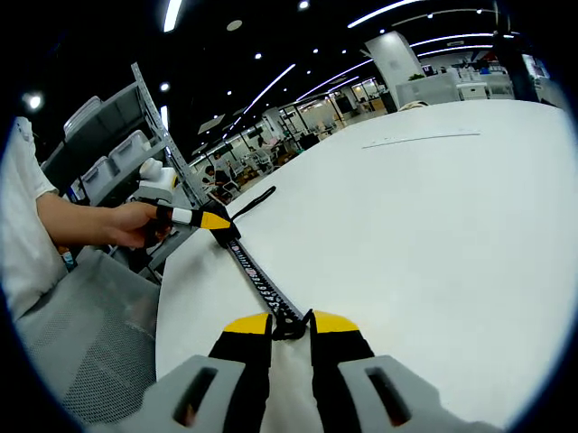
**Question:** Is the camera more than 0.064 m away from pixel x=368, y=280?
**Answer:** yes

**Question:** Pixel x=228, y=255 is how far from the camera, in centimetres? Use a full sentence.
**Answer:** Pixel x=228, y=255 sits 29.9 cm from the camera.

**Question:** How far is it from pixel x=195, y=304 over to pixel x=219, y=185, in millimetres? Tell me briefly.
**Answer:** Straight-line distance, pixel x=195, y=304 to pixel x=219, y=185: 4622 mm.

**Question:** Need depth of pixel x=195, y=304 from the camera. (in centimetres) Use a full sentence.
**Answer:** Seen from the camera, pixel x=195, y=304 lies at a depth of 22.0 cm.

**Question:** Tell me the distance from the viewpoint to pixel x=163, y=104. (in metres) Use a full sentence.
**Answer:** The distance between the lens and pixel x=163, y=104 is 2.349 m.

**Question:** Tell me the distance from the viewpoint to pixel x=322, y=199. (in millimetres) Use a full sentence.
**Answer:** In this image, the depth of pixel x=322, y=199 is roughly 292 mm.

